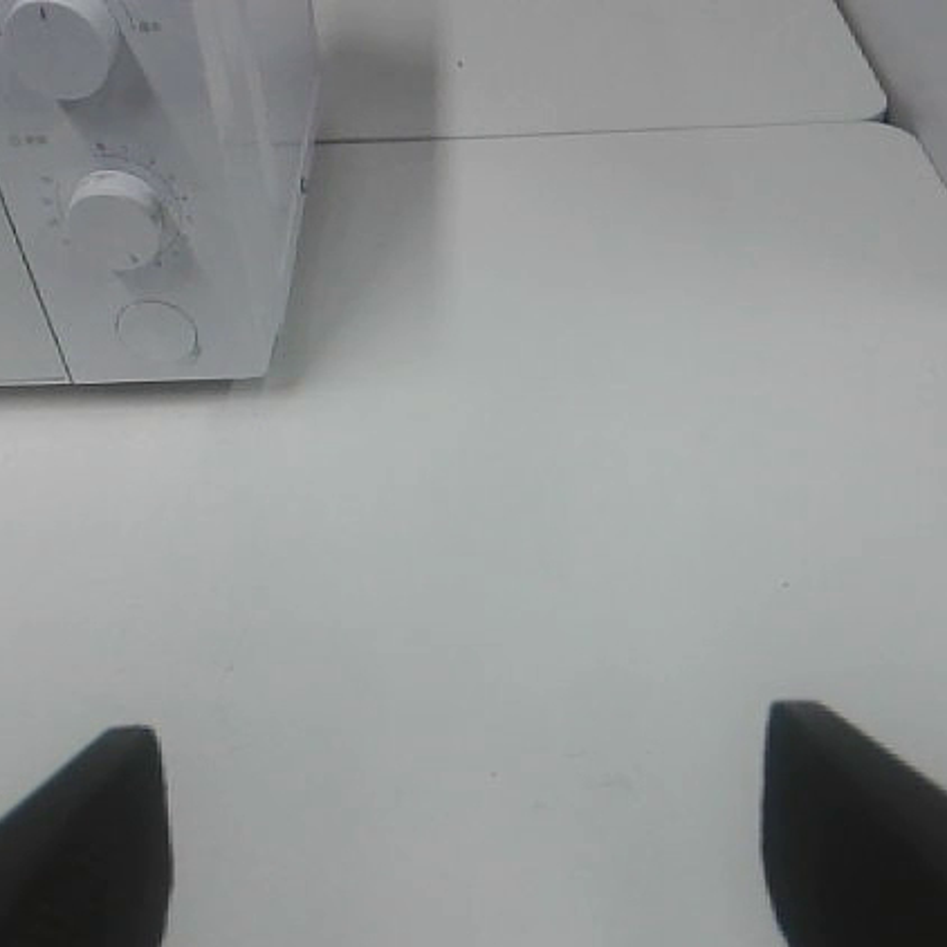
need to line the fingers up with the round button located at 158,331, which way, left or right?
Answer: Left.
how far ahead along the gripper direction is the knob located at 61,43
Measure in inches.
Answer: 12 in.
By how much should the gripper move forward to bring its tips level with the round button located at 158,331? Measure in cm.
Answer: 39 cm.
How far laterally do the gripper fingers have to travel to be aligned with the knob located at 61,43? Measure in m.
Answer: Left by 0.12 m.
